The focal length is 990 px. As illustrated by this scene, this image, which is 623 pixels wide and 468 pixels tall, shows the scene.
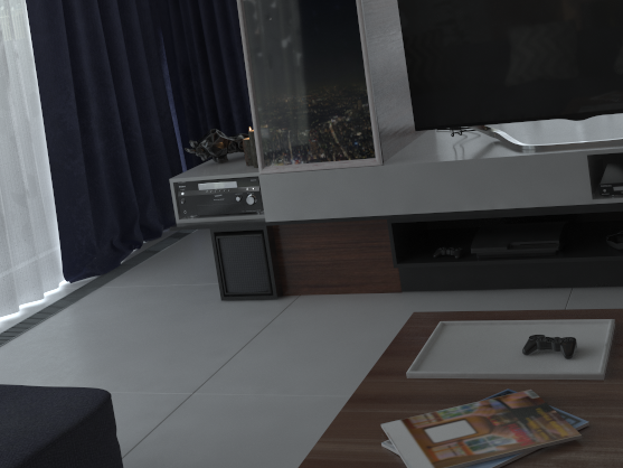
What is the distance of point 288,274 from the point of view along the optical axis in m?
3.98

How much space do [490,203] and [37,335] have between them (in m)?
1.84

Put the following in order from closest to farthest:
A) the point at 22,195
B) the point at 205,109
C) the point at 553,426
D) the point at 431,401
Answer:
the point at 553,426, the point at 431,401, the point at 22,195, the point at 205,109

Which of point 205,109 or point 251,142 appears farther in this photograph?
point 205,109

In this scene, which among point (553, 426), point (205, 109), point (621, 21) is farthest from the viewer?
point (205, 109)

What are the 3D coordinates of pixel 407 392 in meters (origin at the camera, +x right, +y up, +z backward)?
(0.20, -0.32, -2.09)

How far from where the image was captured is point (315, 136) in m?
3.73

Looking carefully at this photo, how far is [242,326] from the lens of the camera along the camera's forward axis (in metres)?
3.73

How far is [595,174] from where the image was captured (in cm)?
356

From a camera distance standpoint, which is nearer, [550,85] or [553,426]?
[553,426]

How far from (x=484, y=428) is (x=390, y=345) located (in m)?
0.53

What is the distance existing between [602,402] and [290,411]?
121 centimetres

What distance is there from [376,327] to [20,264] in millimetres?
1749

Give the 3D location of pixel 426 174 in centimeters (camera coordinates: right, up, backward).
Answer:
(42, 22, -360)

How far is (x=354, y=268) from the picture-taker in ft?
12.7

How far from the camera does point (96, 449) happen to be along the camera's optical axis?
2404 millimetres

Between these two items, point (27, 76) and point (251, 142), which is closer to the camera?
point (251, 142)

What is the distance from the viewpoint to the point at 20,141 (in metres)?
4.31

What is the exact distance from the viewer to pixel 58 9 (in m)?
4.54

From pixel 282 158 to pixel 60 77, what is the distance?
1.39 meters

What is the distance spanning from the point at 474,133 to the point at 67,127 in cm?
191

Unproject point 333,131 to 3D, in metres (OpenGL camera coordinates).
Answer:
(0.08, 0.38, -3.70)

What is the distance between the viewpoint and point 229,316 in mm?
3866
